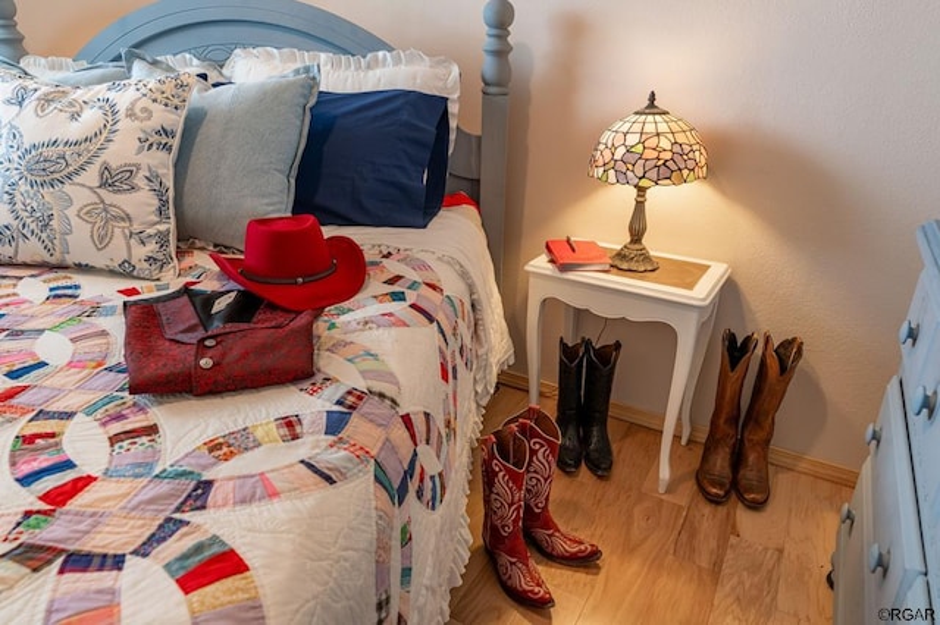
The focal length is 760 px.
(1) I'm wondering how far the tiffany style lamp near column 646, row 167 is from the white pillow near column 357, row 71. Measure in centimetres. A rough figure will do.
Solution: Approximately 83 centimetres.
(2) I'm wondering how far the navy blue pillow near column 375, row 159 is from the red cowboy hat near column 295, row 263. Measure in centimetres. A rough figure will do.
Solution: Approximately 49 centimetres.
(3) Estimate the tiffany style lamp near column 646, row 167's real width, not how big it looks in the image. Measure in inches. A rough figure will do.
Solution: My estimate is 11 inches.
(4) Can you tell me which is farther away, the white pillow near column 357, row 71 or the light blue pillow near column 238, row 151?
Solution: Looks like the white pillow.
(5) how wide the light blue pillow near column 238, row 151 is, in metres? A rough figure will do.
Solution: 0.49 metres wide.
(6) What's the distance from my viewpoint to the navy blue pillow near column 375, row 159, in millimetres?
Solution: The navy blue pillow near column 375, row 159 sits about 1930 millimetres away.
